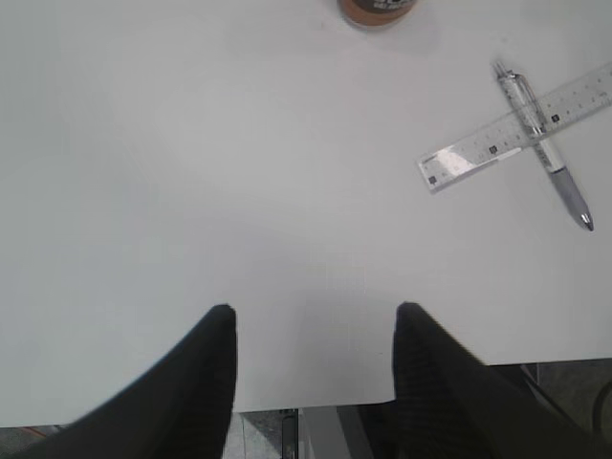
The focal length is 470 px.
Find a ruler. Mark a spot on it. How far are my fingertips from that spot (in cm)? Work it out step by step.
Where the fingertips would meet: pixel (315, 338), depth: about 12.0 cm
Ruler: pixel (580, 98), depth: about 36.0 cm
Forward = object depth - fingertip depth = 36.0 - 12.0 = 24.0 cm
Right of the fingertips: about 20.6 cm
Down from the fingertips: about -12.0 cm
Straight-line distance = sqrt(forward^2 + right^2 + down^2) = sqrt(24.0^2 + 20.6^2 + (-12.0)^2) = 33.8 cm
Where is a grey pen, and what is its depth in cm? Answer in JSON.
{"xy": [514, 85], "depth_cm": 35.2}
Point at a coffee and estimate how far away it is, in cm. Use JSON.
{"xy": [370, 13], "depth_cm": 31.5}
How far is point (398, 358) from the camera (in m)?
0.113
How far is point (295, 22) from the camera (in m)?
0.345
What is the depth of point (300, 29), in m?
0.345
